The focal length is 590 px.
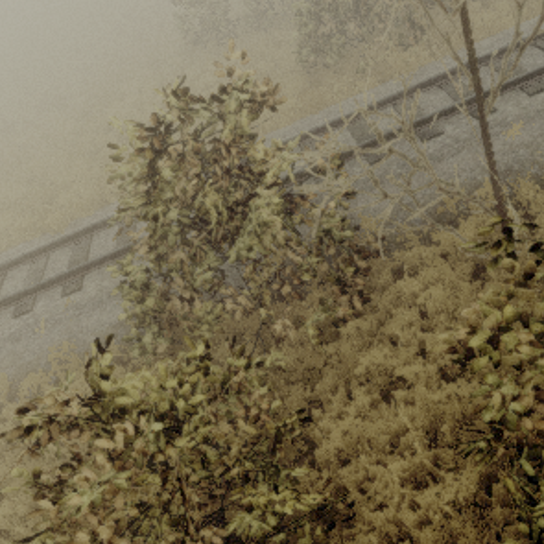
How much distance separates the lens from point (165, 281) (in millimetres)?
8382

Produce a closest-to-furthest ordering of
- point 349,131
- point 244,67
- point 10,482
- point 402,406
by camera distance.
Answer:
point 402,406, point 10,482, point 349,131, point 244,67

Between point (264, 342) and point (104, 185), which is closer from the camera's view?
point (264, 342)

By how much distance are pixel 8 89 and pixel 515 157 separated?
26902 mm

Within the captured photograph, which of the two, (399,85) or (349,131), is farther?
(399,85)

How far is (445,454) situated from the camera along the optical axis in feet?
19.2

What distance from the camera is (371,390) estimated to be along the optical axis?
24.1 feet

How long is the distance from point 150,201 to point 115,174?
520 millimetres

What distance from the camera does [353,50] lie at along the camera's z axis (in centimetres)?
1632

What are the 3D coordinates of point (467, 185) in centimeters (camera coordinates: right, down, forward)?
(323, -139, 943)

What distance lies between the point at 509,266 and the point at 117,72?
913 inches

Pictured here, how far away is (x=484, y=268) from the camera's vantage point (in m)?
8.43

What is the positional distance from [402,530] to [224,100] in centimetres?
588

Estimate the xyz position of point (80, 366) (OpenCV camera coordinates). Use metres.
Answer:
(-3.06, 1.62, 10.24)

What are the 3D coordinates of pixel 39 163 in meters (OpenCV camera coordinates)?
(-6.85, -3.16, 19.91)

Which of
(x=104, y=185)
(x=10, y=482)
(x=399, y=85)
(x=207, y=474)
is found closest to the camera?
(x=207, y=474)

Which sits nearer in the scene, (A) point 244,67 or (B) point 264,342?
(B) point 264,342

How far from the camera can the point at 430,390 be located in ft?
21.6

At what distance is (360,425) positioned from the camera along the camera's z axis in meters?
6.48

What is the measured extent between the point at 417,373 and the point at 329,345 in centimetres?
126

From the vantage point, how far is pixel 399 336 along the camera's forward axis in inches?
310

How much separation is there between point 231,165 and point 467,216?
3748 millimetres

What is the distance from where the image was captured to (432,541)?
5.31 m
